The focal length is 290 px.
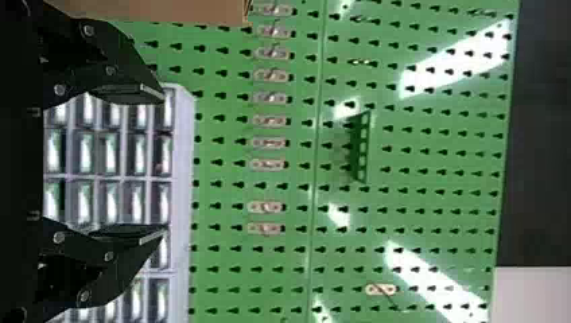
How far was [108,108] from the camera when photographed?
0.509 meters

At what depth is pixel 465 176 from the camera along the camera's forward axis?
75.9 cm

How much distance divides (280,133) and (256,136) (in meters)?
0.058

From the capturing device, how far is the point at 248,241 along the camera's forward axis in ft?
2.314

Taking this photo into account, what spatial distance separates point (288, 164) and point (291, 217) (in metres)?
0.129

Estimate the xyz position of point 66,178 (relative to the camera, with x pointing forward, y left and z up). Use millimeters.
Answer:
(497, 381, -24)

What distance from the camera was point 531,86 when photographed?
0.789 meters

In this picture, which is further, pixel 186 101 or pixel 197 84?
pixel 197 84

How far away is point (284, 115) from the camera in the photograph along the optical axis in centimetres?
69.9

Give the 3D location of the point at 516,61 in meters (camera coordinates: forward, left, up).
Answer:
(0.782, -0.624, 0.281)

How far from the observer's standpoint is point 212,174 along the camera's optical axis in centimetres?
68.7

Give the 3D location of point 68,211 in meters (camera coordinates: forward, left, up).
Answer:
(0.495, 0.377, -0.082)

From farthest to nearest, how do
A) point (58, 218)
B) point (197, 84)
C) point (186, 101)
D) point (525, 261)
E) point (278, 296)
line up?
point (525, 261) → point (278, 296) → point (197, 84) → point (186, 101) → point (58, 218)

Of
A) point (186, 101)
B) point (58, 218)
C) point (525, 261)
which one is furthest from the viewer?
point (525, 261)

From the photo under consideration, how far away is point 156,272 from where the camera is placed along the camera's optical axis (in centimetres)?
52.2

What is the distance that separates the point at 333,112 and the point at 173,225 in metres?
0.440

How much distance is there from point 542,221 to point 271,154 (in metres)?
0.822

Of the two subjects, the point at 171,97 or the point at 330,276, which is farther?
the point at 330,276

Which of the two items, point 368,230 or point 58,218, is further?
point 368,230

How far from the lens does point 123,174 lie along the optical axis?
51.0cm

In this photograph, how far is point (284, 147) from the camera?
0.701 m

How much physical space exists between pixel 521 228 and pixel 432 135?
425 millimetres

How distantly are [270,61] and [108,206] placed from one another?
18.07 inches
